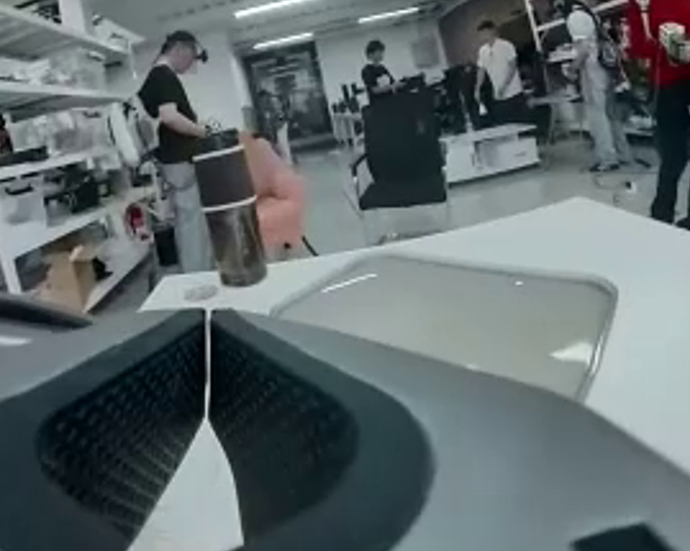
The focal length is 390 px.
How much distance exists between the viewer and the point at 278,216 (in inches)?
94.15

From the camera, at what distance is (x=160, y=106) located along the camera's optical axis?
67.86 inches

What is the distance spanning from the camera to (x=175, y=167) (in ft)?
6.186

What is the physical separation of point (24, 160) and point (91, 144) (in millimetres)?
696

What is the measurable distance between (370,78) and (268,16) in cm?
159.0

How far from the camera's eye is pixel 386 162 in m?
2.397

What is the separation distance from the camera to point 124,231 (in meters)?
3.213

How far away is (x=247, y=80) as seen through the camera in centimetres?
434.0

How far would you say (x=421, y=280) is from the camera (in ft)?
1.877

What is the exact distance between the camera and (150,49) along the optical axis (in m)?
3.820

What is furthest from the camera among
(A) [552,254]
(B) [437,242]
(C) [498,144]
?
(C) [498,144]

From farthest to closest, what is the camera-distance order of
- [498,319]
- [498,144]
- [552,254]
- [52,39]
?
[498,144]
[52,39]
[552,254]
[498,319]

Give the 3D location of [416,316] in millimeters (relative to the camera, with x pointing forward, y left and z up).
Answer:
(494, -83, -49)

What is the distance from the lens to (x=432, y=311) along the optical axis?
500mm

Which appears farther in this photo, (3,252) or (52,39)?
(52,39)

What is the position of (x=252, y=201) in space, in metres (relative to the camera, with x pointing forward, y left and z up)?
(0.593, 0.140, 0.111)

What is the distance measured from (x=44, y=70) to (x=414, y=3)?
4.577 metres

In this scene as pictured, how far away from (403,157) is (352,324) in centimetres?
204.2

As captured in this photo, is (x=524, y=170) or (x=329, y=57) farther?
(x=329, y=57)

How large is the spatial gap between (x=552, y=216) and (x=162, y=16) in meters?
4.880

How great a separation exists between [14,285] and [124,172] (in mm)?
1695

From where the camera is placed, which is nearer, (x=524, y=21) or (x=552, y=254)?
(x=552, y=254)

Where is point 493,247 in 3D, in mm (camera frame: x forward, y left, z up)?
(637, -231, 35)
